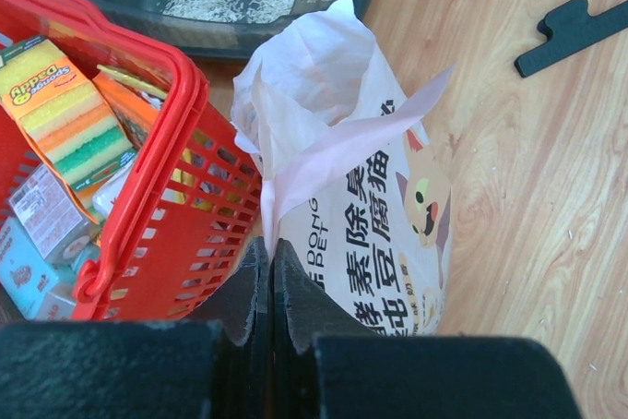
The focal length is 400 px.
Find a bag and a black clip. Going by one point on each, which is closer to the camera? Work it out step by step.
Bag: pixel (356, 195), depth ≈ 22.2 cm
Black clip: pixel (574, 30), depth ≈ 35.7 cm
Compare the depths: 22.2 < 35.7
Closer: bag
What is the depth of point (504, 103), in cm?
38.2
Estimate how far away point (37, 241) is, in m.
0.438
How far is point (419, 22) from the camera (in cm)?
42.3
